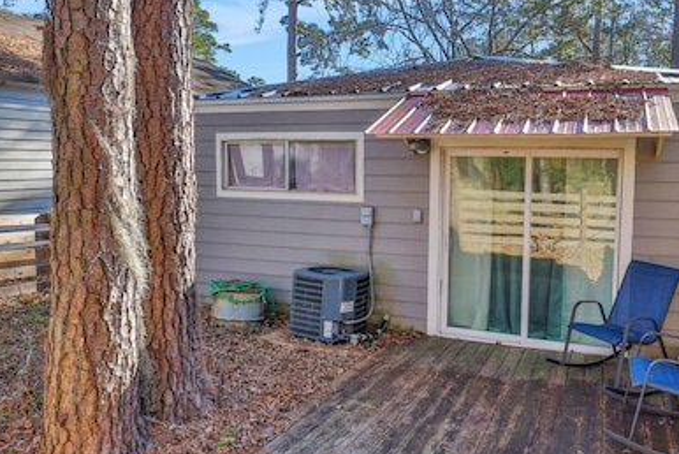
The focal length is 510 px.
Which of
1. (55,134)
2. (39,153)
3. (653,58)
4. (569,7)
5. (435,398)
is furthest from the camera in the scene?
(653,58)

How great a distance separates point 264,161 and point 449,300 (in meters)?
2.69

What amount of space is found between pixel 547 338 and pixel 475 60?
4.13m

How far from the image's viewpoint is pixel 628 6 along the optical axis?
1185cm

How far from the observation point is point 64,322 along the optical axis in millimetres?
3080

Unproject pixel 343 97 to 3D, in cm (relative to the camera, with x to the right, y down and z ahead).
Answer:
(7, -140, 548)

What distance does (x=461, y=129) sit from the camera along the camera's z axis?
424 cm

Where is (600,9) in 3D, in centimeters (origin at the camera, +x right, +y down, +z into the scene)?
(613, -510, 1097)

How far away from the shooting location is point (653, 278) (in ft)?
13.3

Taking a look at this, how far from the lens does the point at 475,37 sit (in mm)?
13258

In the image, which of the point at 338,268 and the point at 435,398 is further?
the point at 338,268

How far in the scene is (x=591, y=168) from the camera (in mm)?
4495

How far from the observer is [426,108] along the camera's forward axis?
477 cm

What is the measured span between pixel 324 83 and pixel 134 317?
4.08 m

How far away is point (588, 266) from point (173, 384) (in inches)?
145

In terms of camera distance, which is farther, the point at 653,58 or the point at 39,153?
the point at 653,58

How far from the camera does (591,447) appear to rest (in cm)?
321

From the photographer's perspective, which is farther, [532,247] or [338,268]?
[338,268]

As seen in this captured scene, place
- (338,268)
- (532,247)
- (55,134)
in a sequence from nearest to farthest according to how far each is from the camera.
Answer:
(55,134), (532,247), (338,268)

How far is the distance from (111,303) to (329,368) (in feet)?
7.25

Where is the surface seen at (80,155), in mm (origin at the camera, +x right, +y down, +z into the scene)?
(-1354, -389, 2945)

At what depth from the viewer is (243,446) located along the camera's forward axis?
348cm

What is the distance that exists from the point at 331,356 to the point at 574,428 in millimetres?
2345
